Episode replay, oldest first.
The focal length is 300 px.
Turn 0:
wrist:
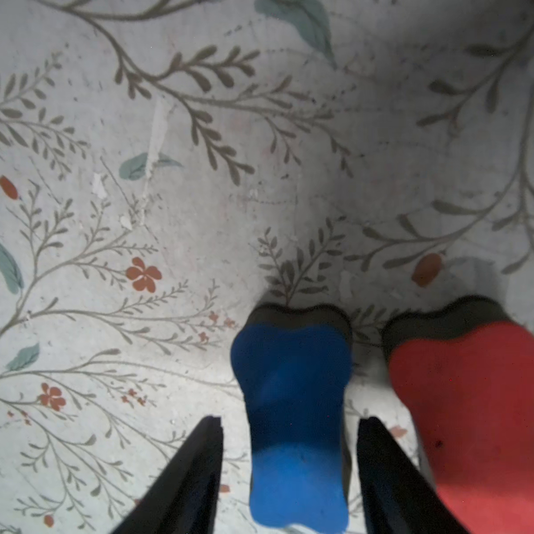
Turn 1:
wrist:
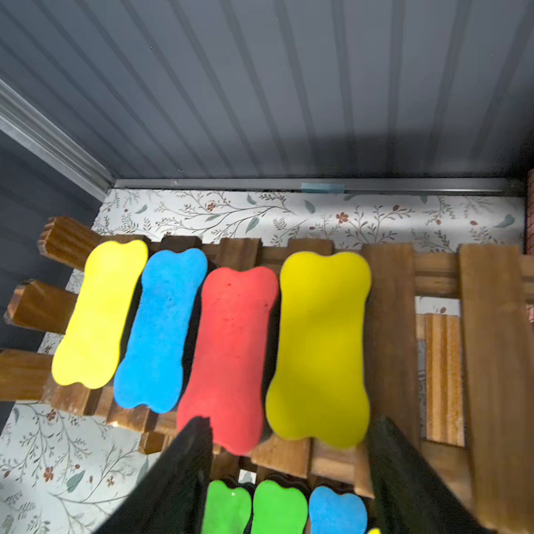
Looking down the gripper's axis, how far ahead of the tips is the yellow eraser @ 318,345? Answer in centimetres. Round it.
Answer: 3 centimeters.
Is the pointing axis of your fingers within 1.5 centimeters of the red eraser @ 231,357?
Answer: No.
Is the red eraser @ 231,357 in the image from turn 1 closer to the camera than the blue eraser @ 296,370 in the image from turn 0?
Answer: No.
